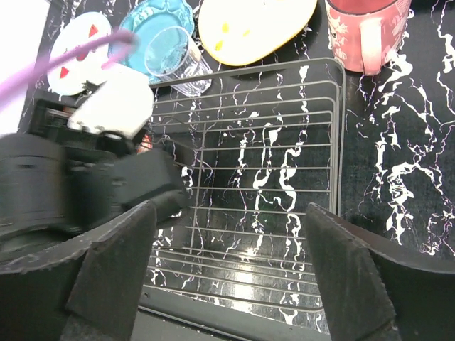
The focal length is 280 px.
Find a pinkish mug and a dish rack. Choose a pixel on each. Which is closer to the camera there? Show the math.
Pinkish mug: at (367, 28), depth ≈ 27.9 cm
Dish rack: at (254, 145), depth ≈ 42.5 cm
Depths: 27.9 < 42.5
Closer: pinkish mug
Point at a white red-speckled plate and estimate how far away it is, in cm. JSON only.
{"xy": [240, 31], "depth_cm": 46.9}
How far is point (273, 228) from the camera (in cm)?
38.9
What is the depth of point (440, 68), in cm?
34.3
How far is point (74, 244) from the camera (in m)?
0.09
